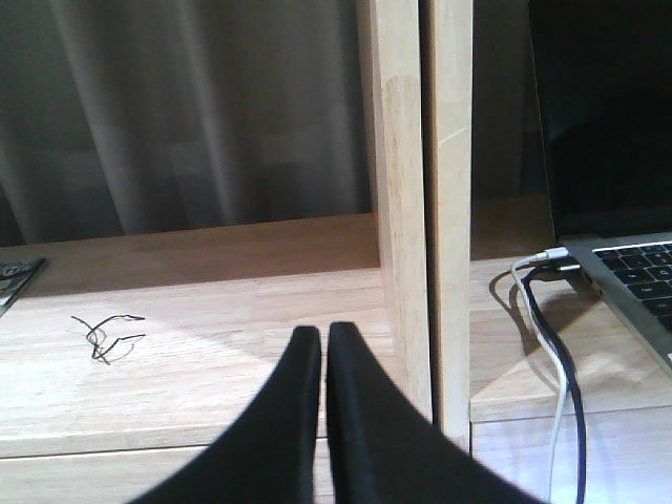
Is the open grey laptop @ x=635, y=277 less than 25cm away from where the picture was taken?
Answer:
No.
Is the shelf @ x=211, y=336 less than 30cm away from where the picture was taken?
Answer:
No.
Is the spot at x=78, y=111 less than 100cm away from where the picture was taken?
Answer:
Yes.
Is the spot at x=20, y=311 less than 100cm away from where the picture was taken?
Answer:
Yes.
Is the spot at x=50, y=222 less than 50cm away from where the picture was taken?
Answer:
No.
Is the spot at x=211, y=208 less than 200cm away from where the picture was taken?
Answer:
Yes.
